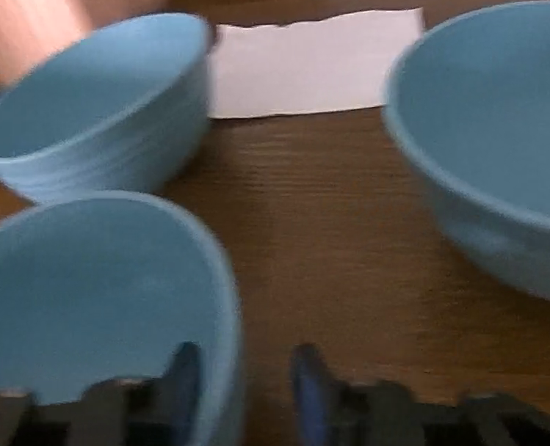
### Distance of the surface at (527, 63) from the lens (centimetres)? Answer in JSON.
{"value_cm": 22.8}

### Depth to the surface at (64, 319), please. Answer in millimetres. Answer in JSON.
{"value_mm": 193}

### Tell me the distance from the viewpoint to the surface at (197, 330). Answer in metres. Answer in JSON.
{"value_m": 0.173}

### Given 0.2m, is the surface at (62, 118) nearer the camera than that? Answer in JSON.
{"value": false}

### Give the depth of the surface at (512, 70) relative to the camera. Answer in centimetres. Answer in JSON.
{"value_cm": 23.0}

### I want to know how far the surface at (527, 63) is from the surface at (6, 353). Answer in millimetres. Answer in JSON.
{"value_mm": 256}

